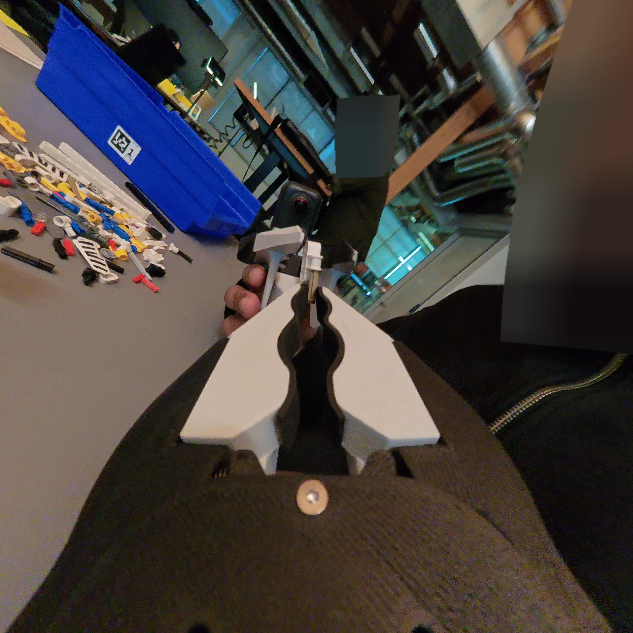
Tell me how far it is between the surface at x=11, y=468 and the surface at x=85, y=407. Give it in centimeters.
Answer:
Approximately 3.6 centimetres.
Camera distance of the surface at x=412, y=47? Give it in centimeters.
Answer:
316.1 centimetres or so.
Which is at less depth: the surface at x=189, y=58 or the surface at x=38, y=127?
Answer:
The surface at x=38, y=127 is in front.
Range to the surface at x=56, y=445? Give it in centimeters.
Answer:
The camera is 11.8 centimetres from the surface at x=56, y=445.
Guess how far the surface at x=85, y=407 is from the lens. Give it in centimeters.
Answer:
It's 13.7 centimetres away.
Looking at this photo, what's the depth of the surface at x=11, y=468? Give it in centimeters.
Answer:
The camera is 10.3 centimetres from the surface at x=11, y=468.
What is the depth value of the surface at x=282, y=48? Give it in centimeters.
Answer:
Looks like 490.4 centimetres.
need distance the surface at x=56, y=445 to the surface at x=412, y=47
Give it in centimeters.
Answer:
My estimate is 463.4 centimetres.
